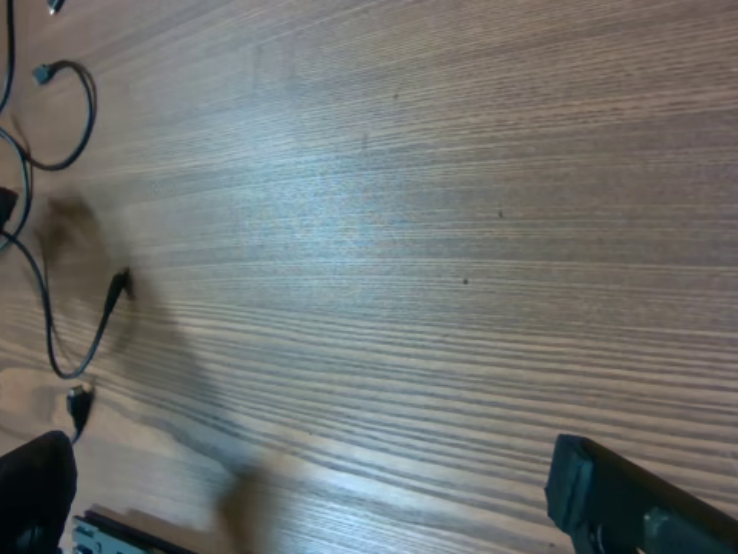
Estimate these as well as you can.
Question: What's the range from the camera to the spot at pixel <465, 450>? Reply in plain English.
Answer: Somewhere near 13.4 inches.

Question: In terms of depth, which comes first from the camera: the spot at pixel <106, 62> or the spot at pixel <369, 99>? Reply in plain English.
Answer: The spot at pixel <369, 99>.

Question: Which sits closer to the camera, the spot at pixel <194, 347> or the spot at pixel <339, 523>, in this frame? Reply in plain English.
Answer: the spot at pixel <339, 523>

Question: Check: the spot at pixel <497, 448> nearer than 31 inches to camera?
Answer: Yep.

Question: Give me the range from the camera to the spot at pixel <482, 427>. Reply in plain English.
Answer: 13.2 inches or so.

